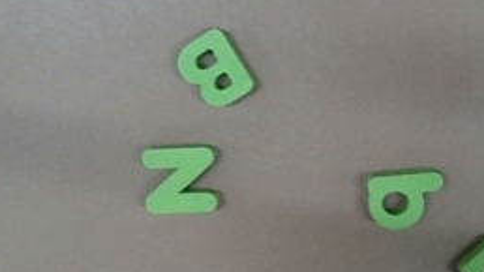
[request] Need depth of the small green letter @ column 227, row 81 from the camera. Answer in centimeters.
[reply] 32.1
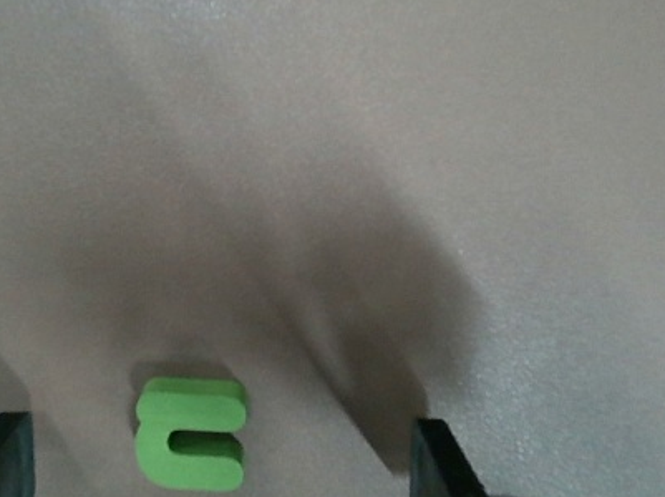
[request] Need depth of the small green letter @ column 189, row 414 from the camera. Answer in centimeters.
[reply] 14.0
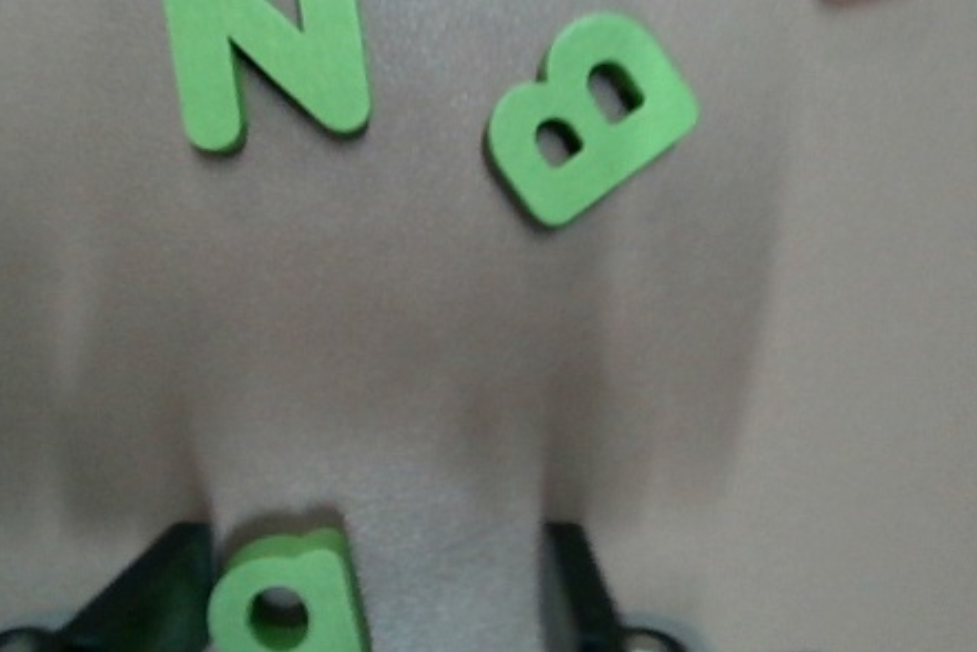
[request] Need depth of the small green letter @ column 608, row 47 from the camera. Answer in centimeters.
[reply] 13.4
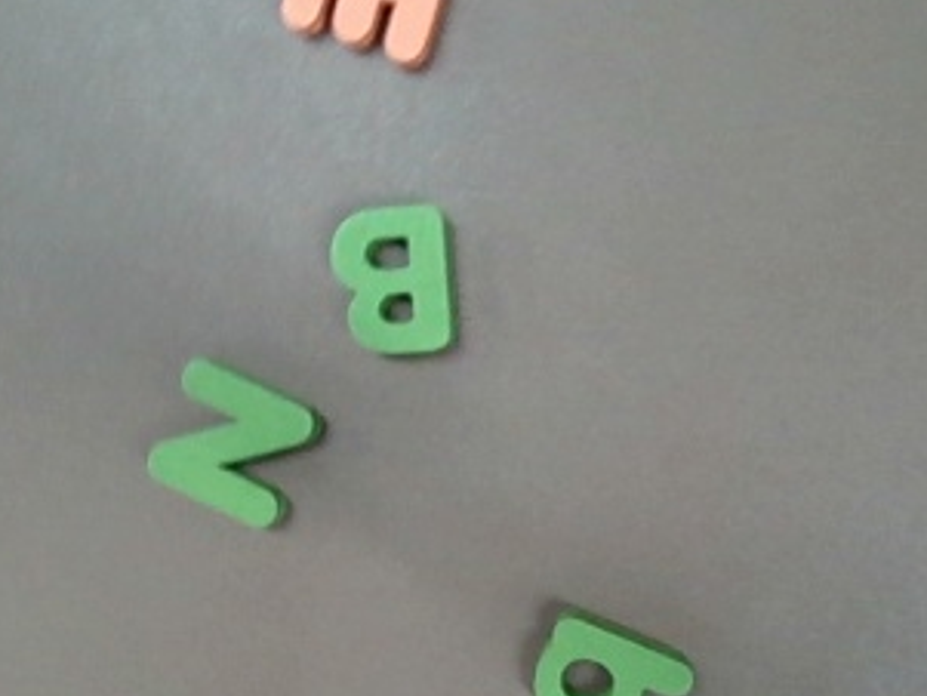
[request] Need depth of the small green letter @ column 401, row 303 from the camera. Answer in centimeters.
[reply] 26.4
